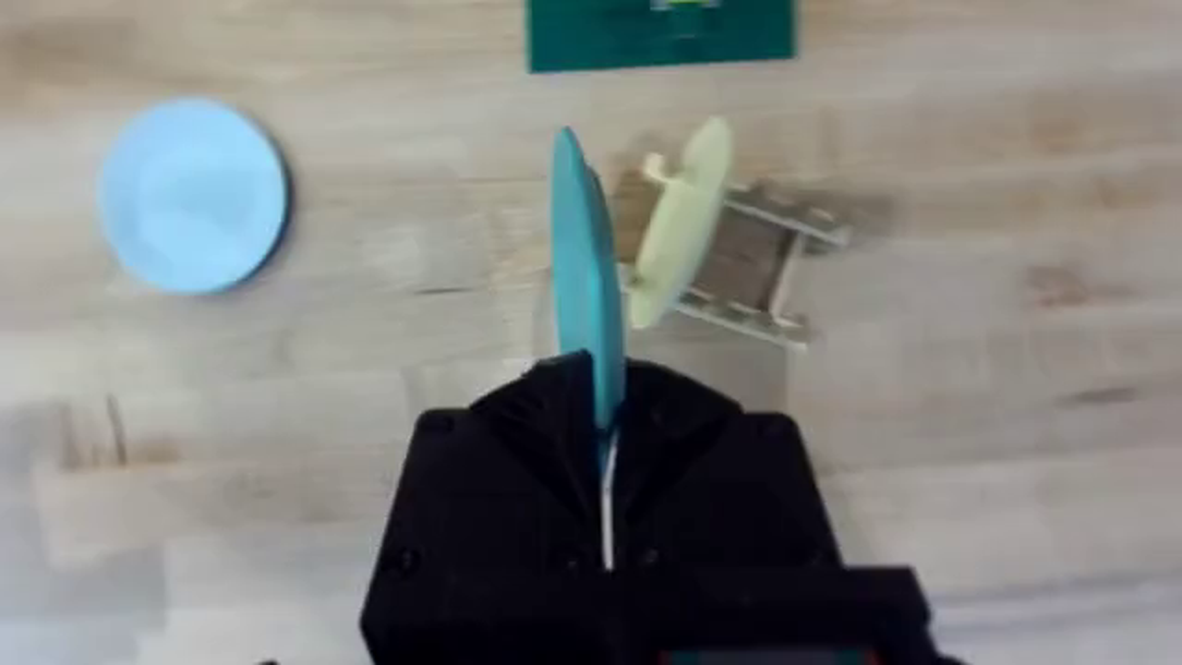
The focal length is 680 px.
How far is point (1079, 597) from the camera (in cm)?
41.1
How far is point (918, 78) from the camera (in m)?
0.403
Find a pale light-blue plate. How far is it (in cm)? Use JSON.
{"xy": [191, 181], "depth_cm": 41.2}
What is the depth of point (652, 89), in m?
0.408
